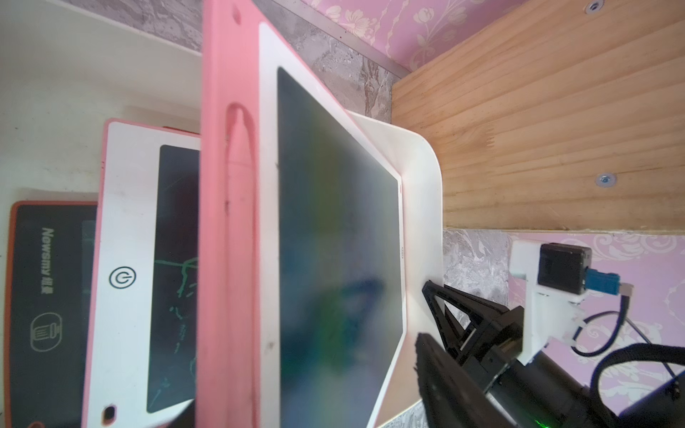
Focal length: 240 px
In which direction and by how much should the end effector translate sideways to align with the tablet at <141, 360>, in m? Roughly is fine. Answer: For the tablet at <141, 360>: 0.14 m to the left.
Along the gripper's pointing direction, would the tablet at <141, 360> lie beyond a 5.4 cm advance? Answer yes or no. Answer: No
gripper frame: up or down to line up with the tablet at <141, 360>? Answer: To aim directly at the tablet at <141, 360>, the end effector must shift, in its own frame, down.
